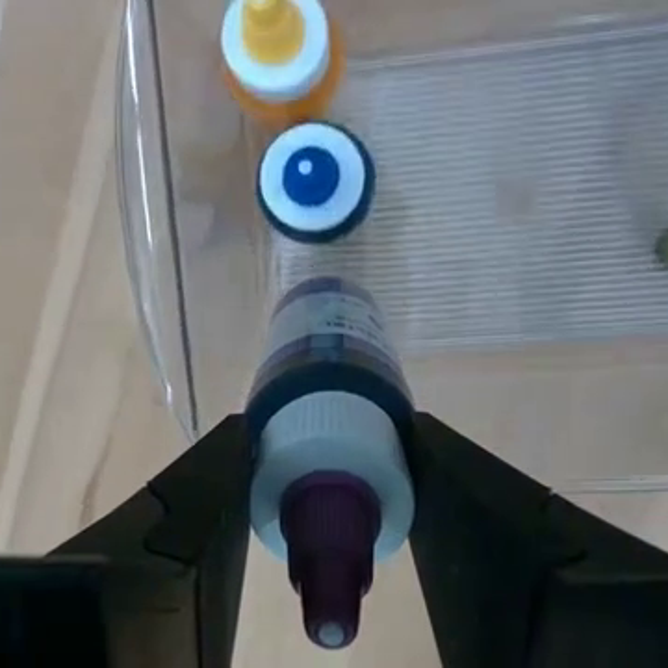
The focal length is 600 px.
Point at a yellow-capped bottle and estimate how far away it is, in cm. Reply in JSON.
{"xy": [281, 38], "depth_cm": 14.6}
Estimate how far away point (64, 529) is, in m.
0.292
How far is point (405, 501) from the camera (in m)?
0.089
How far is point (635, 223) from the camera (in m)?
0.241
